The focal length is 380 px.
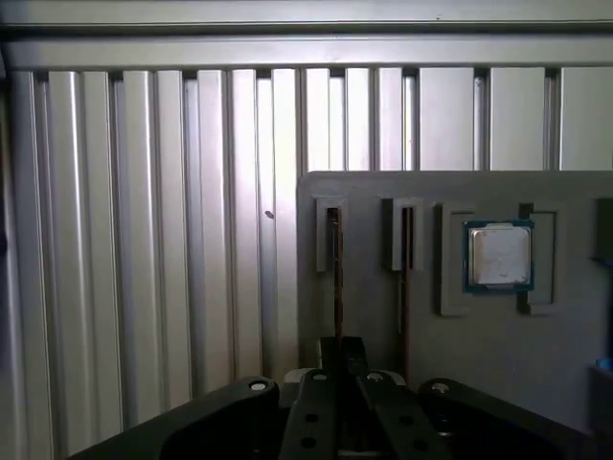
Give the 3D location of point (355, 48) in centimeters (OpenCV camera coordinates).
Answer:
(2.6, -10.0, 20.3)

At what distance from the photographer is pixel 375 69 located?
8.07 inches

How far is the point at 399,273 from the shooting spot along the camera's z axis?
201mm

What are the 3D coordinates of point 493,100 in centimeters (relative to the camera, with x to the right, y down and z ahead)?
(10.2, -7.3, 20.5)

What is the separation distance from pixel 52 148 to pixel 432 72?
210mm

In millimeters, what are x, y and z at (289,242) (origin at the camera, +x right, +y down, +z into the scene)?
(-9, 5, 207)

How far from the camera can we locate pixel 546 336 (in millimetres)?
206

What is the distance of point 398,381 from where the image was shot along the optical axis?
0.117 meters

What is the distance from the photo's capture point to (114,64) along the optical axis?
0.201 metres

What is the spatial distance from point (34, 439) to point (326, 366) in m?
0.192

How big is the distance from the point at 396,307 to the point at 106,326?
159 millimetres

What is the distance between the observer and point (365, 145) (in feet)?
0.675

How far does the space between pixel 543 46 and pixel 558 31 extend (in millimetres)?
12

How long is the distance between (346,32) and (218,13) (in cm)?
6.9

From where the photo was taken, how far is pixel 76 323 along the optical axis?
208mm

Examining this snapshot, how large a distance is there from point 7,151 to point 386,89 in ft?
0.680

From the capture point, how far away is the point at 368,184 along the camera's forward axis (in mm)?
199

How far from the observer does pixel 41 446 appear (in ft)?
0.693
